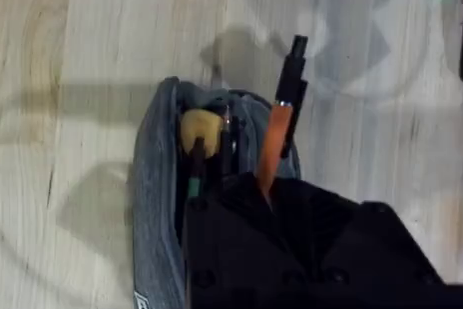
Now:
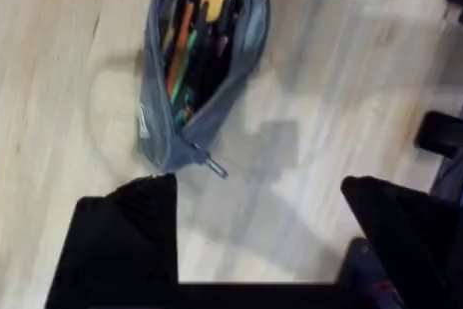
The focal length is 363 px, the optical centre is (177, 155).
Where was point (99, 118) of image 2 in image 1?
[73, 307]
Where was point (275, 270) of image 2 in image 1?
out of view
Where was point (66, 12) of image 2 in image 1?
[5, 173]
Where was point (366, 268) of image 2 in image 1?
out of view
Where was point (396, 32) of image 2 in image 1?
[419, 125]
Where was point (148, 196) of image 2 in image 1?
on the gripper
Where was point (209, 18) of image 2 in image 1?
[204, 155]
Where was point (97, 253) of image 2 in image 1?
on the gripper
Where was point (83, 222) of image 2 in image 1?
on the gripper
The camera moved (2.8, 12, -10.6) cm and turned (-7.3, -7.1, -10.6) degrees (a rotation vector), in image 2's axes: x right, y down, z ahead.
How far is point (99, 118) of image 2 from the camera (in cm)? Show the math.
In image 1: (73, 307)
Lens distortion: small
Without the rotation = (73, 307) rotated by (7.3, 7.1, 10.6) degrees = (103, 236)
Shift in y = 236 - 118 = 118 px
Pixels from centre = 236 - 155 = 81 px
Depth = (focal length * move down - pixels from centre * move ahead) / shift = (363 * 12 - 81 * (-10.6)) / 118 = (4356 - (-858.6)) / 118 = 5214.6 / 118 = 44.2 cm
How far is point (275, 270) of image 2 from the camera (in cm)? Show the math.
In image 1: out of view, so can't triangulate
Depth by eye ≈ 46.4 cm
